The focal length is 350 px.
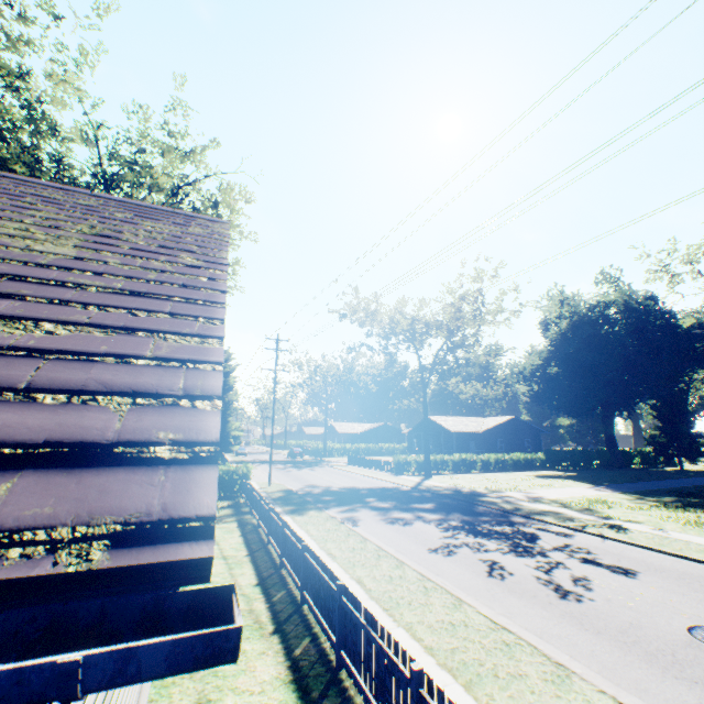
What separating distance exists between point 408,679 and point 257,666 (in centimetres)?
334

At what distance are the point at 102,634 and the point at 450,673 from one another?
6859 mm

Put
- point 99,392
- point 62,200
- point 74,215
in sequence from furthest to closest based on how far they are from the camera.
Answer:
point 62,200 → point 74,215 → point 99,392

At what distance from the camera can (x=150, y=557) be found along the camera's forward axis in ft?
3.29

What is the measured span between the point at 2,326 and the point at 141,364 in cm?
76

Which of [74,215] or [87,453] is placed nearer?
[87,453]

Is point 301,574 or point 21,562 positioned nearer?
point 21,562

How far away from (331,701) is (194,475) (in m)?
6.14

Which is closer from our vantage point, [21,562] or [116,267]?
[21,562]

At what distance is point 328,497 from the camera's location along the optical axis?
880 inches

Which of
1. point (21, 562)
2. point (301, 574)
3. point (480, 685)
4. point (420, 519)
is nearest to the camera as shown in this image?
point (21, 562)

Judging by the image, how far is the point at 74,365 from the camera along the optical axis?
170 cm

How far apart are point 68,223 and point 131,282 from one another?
2017 millimetres

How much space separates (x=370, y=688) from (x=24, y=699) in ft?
19.5

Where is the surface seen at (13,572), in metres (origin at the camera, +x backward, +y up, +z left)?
(-0.89, -0.56, 0.86)

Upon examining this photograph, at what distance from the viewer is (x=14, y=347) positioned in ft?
5.65

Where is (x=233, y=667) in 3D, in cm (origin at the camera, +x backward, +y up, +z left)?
(-596, -534, 200)

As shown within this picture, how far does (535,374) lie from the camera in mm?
48438

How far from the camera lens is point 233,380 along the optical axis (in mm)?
49562

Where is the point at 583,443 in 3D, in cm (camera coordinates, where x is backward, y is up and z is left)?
(-7269, -1897, -4781)

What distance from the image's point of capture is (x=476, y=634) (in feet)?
22.4

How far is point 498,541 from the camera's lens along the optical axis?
519 inches

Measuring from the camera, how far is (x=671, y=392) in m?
44.1
